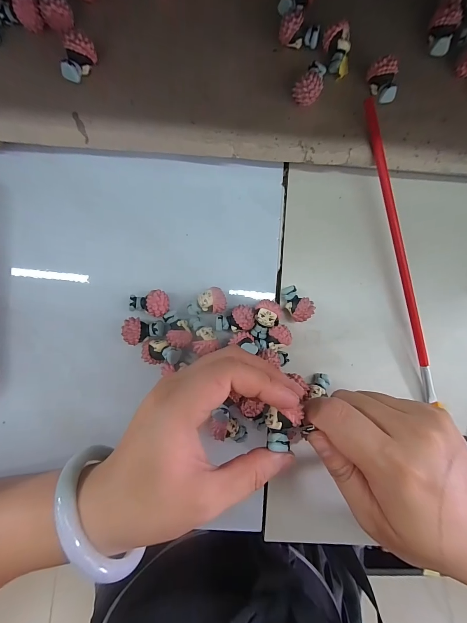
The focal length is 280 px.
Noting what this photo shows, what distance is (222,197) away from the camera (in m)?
0.22

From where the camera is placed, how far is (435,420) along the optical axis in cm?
14.1

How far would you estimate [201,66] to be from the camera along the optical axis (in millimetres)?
208

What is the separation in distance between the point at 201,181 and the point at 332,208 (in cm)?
10.7

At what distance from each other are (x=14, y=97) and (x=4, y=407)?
22.8 centimetres

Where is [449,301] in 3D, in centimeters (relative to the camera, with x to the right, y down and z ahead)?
(18.7, -0.8, 24.4)

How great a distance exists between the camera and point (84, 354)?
8.73 inches

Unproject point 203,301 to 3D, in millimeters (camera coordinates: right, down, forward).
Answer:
(-22, -7, 206)

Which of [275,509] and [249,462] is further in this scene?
[275,509]

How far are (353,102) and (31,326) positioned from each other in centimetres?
30.1

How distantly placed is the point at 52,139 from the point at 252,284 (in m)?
0.18

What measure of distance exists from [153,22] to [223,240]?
165 millimetres

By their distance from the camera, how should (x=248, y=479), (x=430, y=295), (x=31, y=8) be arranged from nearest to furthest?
(x=248, y=479) → (x=31, y=8) → (x=430, y=295)

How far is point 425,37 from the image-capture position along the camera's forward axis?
21.5 cm

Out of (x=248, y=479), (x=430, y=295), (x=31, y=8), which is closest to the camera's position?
(x=248, y=479)

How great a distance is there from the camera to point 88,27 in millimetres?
206

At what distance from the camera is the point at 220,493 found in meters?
0.13

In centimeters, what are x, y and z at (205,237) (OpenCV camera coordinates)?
(-2.3, -5.9, 22.5)

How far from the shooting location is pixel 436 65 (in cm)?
21.5

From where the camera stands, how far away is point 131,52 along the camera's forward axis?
0.682 ft

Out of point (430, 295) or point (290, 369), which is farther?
point (430, 295)

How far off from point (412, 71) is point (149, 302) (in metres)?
0.26

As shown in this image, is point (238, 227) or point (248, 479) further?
point (238, 227)
